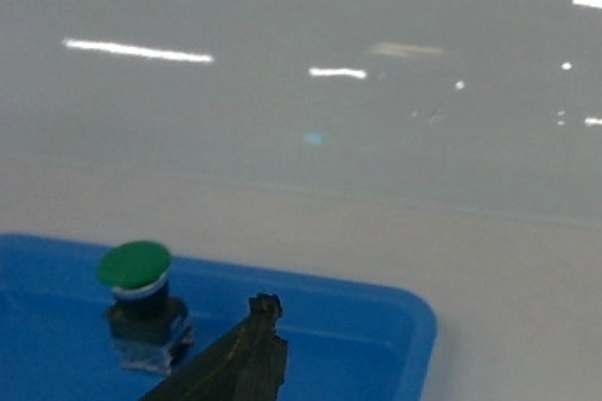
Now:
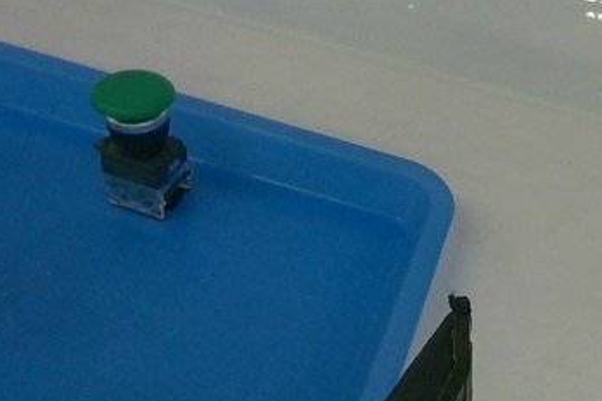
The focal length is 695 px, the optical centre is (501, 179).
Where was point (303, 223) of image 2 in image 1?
[300, 360]
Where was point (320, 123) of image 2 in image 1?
[311, 264]
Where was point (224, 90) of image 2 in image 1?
[221, 247]
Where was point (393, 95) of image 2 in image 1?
[377, 229]
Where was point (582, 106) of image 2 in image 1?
[556, 212]
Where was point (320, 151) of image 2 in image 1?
[310, 290]
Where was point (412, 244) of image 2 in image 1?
[402, 365]
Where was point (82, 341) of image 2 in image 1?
out of view
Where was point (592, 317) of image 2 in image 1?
out of view
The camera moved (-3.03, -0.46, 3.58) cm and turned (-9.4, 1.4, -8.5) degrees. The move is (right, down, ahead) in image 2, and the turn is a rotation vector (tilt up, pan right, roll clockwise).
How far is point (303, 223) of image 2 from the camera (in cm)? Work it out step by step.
In image 1: (300, 360)
Lens distortion: small
With the camera's turn undone = (300, 360) rotated by (9.4, -1.4, 8.5) degrees = (271, 212)
Shift in x = 271 − 303 = -32 px
Pixels from centre = 271 − 501 = -230 px
Depth = (focal length × move right − pixels from centre × move ahead) ÷ shift = (695 × (-3.03) − (-230) × 3.58) ÷ (-32) = (-2105.85 − (-823.4)) ÷ (-32) = -1282.45 ÷ (-32) = 40.1 cm
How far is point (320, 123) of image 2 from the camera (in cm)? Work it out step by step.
In image 1: (311, 264)
Lens distortion: small
With the camera's turn undone = (311, 264) rotated by (9.4, -1.4, 8.5) degrees = (291, 120)
Shift in x = 291 − 320 = -29 px
Pixels from centre = 291 − 501 = -210 px
Depth = (focal length × move right − pixels from centre × move ahead) ÷ shift = (695 × (-3.03) − (-210) × 3.58) ÷ (-29) = (-2105.85 − (-751.8)) ÷ (-29) = -1354.05 ÷ (-29) = 46.7 cm
